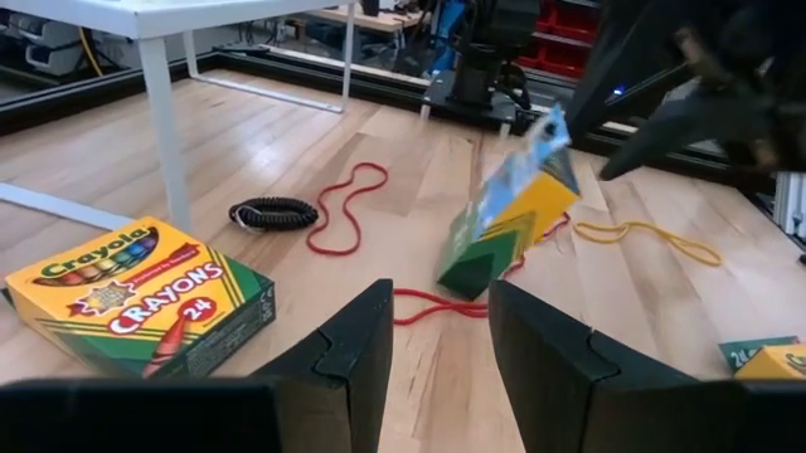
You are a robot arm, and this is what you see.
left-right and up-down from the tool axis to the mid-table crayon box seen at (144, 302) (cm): 13 to the left, 4 down
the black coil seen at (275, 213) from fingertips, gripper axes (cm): 11 to the left, 3 down, 19 forward
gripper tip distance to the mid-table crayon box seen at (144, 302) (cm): 15
